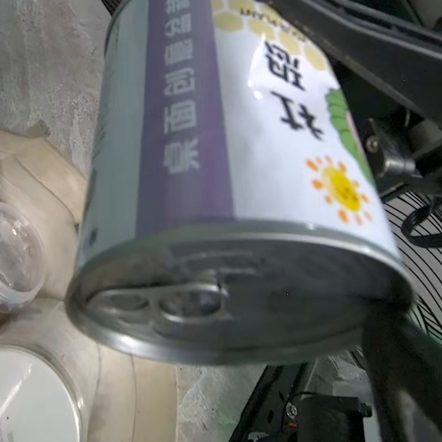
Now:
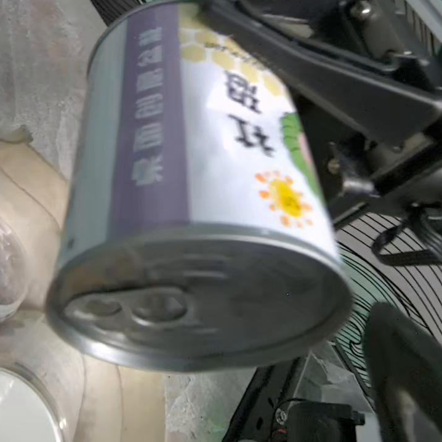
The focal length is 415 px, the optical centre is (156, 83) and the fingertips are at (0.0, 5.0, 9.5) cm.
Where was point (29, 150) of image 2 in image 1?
[46, 144]
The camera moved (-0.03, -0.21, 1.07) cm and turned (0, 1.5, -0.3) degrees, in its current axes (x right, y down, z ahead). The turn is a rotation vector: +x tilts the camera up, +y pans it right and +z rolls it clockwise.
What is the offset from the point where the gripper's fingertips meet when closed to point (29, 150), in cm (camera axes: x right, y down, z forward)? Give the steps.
Match in image 1: (46, 144)
Lens distortion: small
With the camera's turn undone = (46, 144) rotated by (0, -1.5, 0.3) degrees = (34, 144)
Shift in y = 144 - 150 = -6 px, too small to triangulate
Depth: about 25.1 cm
Right of the camera: about -7.7 cm
Down from the camera: about 3.8 cm
Offset = (right, down, depth) - fingertips = (-7.7, 3.8, 25.1) - (0.0, 5.0, 9.5) = (-7.7, -1.2, 15.6) cm
Between the fingers? no
